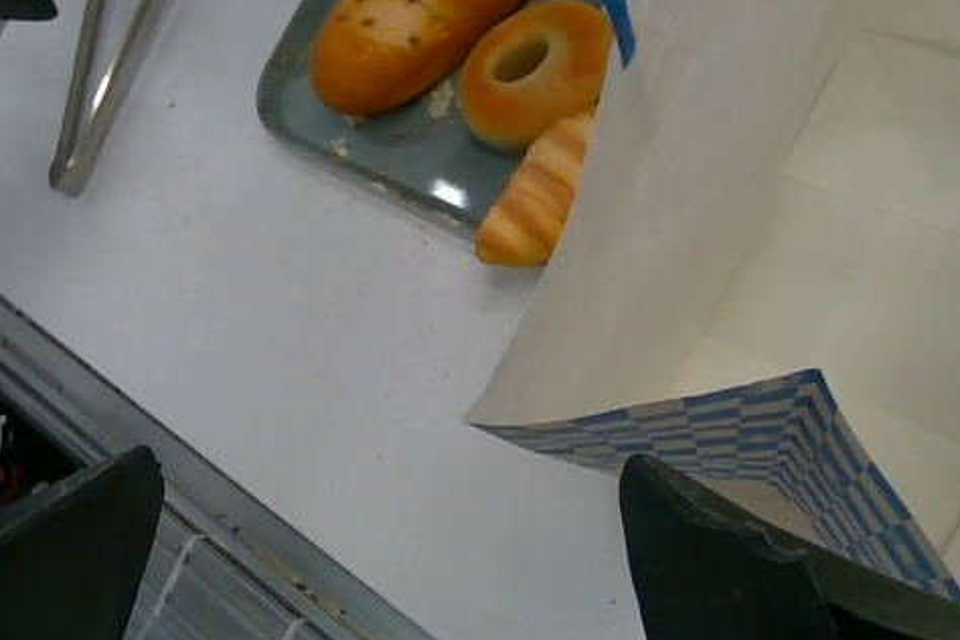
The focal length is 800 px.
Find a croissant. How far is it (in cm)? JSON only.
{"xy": [523, 225], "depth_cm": 43.2}
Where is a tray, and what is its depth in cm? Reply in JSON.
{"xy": [414, 152], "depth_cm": 52.3}
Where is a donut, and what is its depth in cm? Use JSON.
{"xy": [535, 71], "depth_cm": 45.6}
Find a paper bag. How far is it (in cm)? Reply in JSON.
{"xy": [801, 300], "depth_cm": 41.2}
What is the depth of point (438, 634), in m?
0.459
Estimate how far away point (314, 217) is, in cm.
55.2
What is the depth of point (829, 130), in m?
0.422
